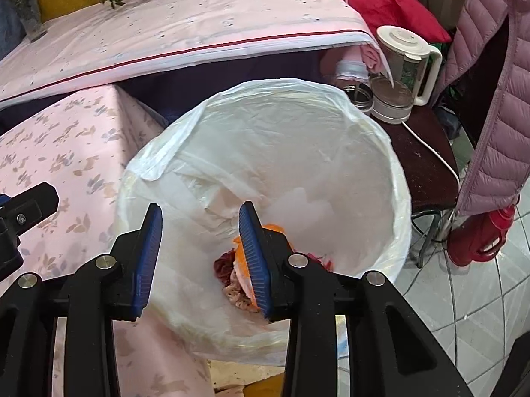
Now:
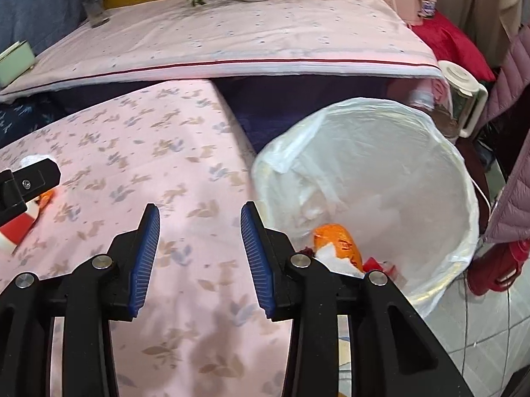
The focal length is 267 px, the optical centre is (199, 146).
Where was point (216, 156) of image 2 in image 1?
[97, 167]
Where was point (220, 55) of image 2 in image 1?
[118, 57]
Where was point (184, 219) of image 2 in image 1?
[64, 234]
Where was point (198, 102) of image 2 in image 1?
[96, 111]
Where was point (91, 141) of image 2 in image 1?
[9, 163]
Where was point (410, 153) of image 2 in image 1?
[325, 136]
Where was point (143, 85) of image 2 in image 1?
[58, 98]
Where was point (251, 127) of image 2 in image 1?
hidden
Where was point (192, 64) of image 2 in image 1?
[94, 72]
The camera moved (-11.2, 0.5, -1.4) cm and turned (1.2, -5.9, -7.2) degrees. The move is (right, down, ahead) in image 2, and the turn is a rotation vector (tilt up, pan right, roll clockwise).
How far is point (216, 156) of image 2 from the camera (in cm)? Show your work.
Same point in image 1: (97, 167)
Lens distortion: too large to triangulate
Depth by eye ≈ 32.3 cm
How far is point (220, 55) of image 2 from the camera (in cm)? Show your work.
Same point in image 1: (118, 57)
Lens distortion: too large to triangulate
Depth by eye ≈ 45.6 cm
